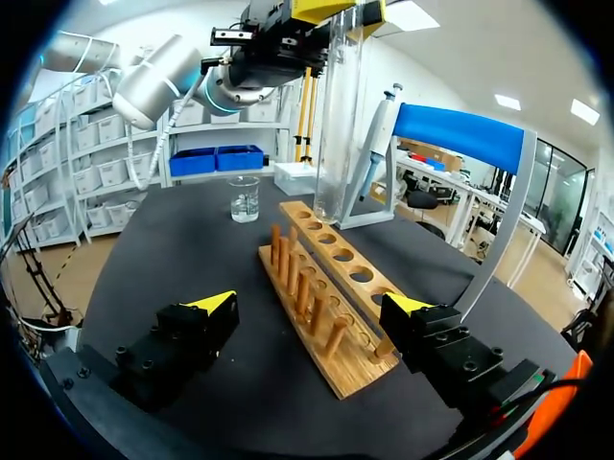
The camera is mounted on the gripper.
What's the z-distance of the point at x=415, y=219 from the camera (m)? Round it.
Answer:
about 2.37 metres
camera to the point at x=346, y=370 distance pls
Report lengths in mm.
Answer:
about 147 millimetres
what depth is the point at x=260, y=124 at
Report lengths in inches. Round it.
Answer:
about 61 inches
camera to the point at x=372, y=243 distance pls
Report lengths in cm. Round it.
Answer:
about 37 centimetres
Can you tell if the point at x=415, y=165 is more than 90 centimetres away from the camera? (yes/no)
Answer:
yes
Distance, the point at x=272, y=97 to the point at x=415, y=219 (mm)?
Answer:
about 2166 millimetres
